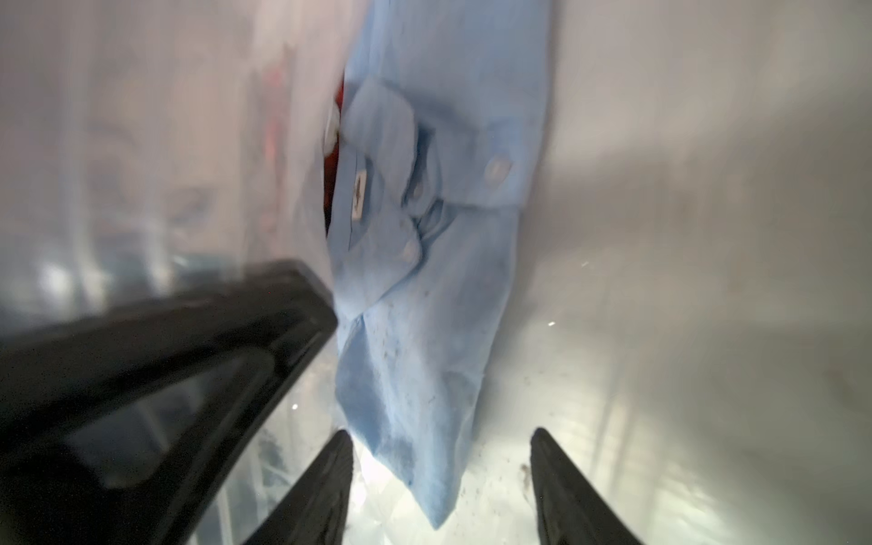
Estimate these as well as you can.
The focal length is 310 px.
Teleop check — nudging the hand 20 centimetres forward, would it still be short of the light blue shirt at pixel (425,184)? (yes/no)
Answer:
no
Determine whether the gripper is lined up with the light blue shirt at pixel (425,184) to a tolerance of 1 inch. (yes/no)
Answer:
no
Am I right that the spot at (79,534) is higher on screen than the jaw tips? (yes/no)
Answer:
no
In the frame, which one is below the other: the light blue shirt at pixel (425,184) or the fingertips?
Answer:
the fingertips
